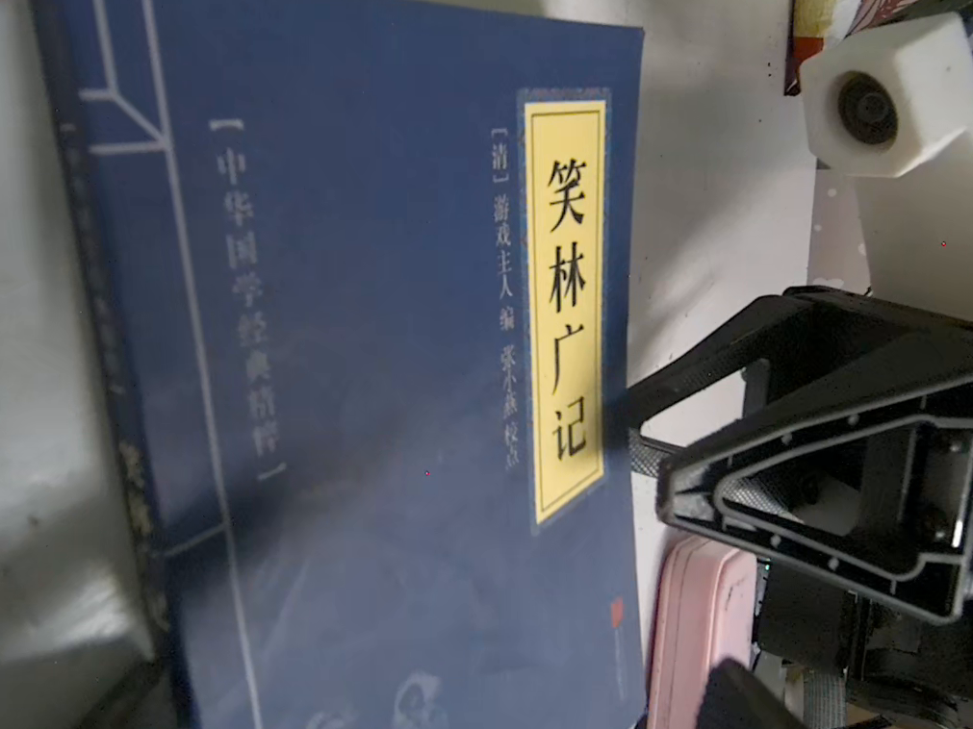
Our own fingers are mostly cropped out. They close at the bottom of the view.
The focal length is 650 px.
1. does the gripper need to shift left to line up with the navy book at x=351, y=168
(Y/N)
Y
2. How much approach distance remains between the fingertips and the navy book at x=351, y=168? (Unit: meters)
Something like 0.042 m.
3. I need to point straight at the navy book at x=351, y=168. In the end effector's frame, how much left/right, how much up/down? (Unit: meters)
The gripper should go 0.012 m left and 0.061 m up.
